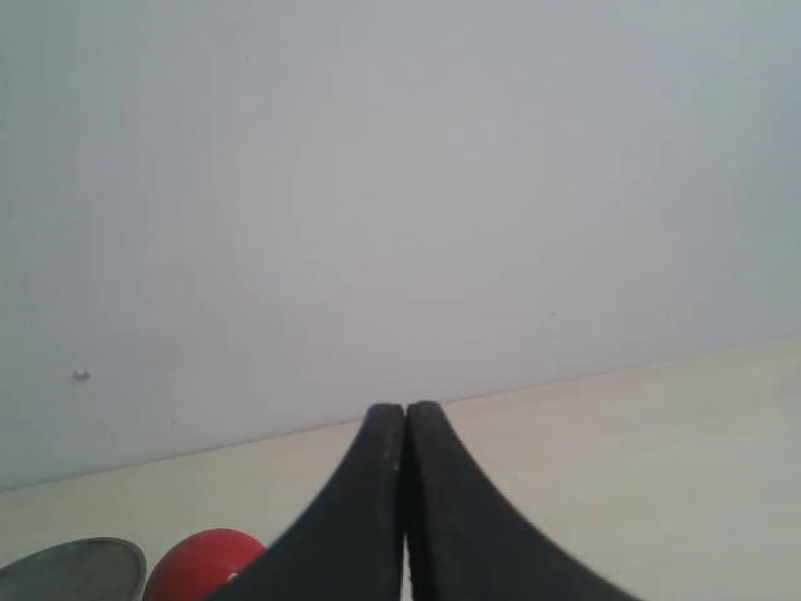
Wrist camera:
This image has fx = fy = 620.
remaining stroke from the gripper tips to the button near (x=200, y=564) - 0.219 m
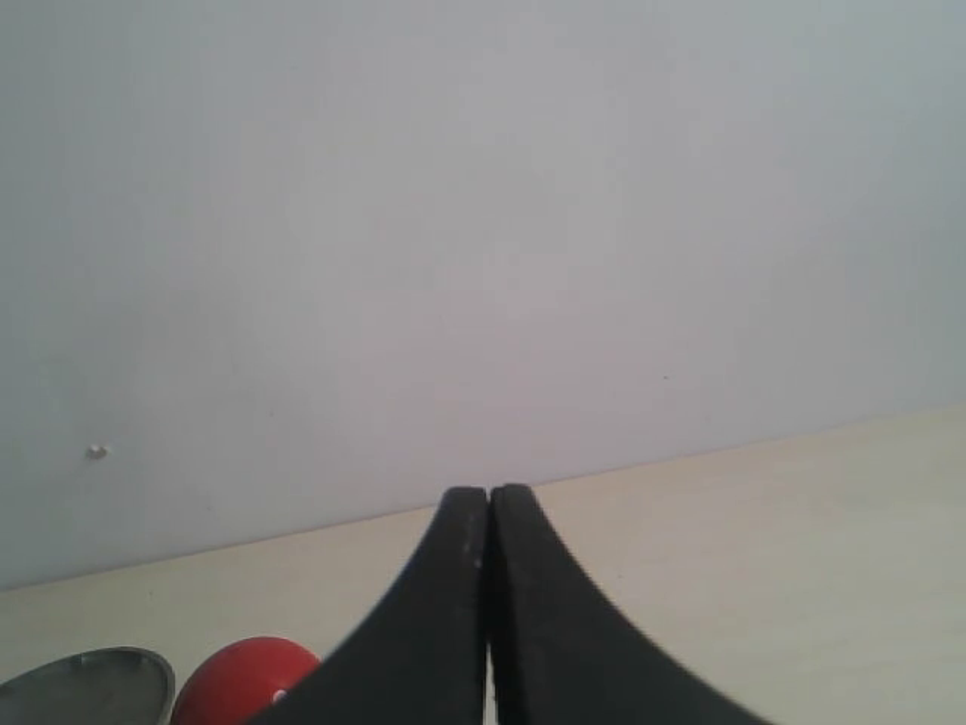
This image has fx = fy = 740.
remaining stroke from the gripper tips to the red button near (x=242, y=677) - 0.220 m
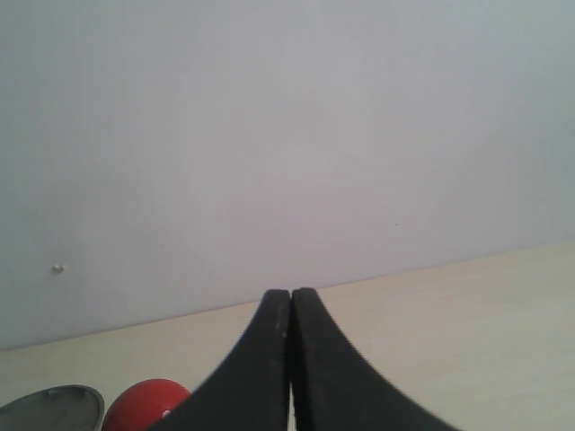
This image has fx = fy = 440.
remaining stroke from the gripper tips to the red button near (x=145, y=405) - 0.218 m
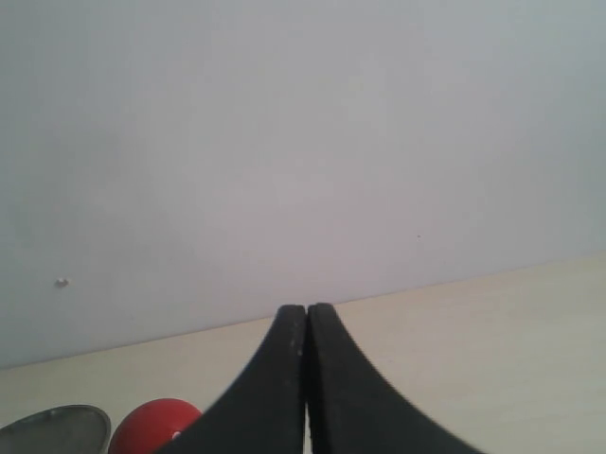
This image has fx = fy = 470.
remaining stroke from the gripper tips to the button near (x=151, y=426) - 0.219 m
